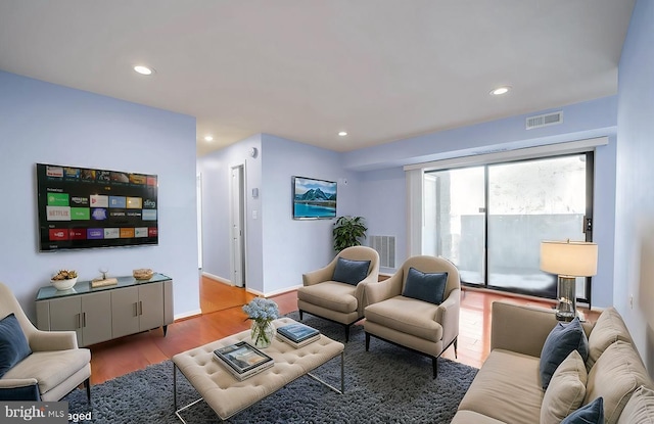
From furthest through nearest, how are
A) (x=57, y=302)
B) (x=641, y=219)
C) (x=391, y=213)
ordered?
(x=391, y=213) → (x=57, y=302) → (x=641, y=219)

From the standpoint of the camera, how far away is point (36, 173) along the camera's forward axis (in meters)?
2.68

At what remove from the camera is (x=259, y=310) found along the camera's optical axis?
2.04 meters

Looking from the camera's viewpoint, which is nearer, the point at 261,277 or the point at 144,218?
the point at 144,218

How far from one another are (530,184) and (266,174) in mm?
4139

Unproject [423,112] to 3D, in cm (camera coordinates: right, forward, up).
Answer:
(124, 361, 127)

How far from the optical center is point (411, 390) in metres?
2.15

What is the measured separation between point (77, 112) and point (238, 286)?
3.43 metres

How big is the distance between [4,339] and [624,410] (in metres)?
3.07

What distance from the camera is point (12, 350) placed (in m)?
1.75

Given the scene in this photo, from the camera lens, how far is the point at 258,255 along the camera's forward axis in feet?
15.0

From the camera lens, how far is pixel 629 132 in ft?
6.32

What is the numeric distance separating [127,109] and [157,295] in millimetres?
2123

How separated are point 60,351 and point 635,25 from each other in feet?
14.3

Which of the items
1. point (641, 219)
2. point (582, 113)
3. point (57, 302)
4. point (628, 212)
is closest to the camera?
point (641, 219)

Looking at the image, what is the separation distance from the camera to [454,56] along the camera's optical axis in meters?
2.32

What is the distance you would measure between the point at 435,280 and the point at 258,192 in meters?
2.97

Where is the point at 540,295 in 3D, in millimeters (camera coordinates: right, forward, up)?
(3237, 4281, -1273)

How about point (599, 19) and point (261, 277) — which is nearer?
point (599, 19)

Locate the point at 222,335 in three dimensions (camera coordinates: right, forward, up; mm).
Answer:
(-1180, 3174, -1393)

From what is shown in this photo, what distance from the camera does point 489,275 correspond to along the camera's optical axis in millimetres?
4754

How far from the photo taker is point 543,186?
425cm

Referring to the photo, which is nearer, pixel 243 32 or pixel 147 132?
pixel 243 32
